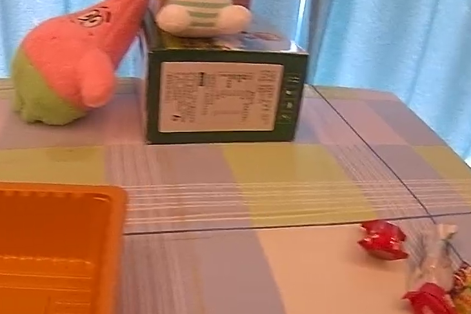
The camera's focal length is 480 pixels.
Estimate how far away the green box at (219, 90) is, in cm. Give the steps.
Actual span ≈ 13.8 cm
Edge pixels: (218, 142), (222, 36)
Apparent span = √((222 - 218)² + (142 - 36)²) = 106 px
Distance from the camera = focal length × actual span / apparent span = 480 × 13.8 / 106 = 62.5 cm
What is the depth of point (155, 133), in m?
0.593
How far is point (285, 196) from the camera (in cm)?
55.2
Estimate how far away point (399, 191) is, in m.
0.601
